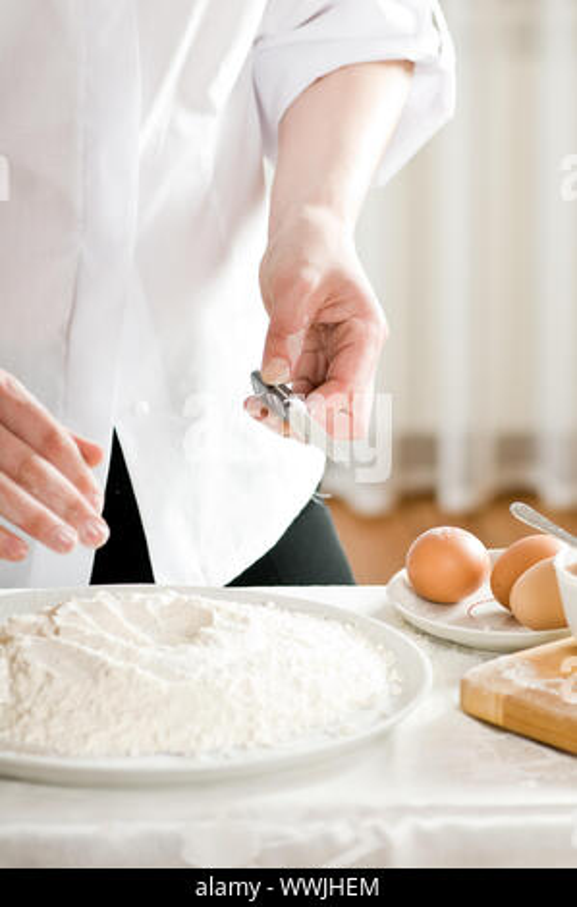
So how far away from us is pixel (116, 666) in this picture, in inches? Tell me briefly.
36.7 inches or so.
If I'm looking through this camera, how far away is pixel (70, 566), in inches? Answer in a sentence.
It's roughly 48.4 inches from the lens.
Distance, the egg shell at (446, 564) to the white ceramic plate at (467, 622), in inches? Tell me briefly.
About 1.6 inches.
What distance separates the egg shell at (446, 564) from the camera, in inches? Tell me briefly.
43.6 inches from the camera.
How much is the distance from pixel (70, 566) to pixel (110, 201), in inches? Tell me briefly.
Close to 9.8 inches.
